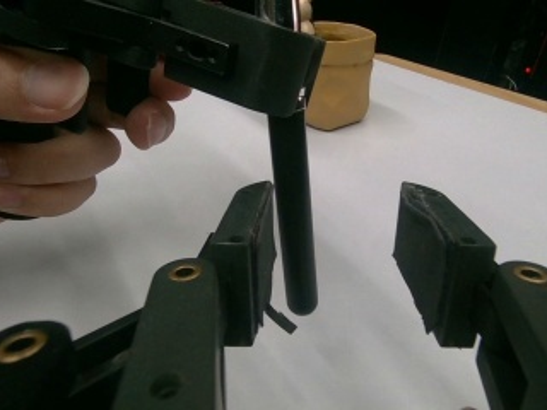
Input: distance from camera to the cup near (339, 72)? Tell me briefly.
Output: Roughly 30cm from the viewpoint.
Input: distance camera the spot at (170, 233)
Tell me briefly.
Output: Looks like 23cm.
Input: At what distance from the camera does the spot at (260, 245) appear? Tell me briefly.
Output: 9cm.
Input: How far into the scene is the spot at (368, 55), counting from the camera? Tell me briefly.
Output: Around 30cm.
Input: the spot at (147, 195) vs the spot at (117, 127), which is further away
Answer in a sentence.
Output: The more distant is the spot at (147, 195).
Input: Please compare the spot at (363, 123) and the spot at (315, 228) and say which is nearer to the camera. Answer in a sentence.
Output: It looks like the spot at (315, 228) is nearer.
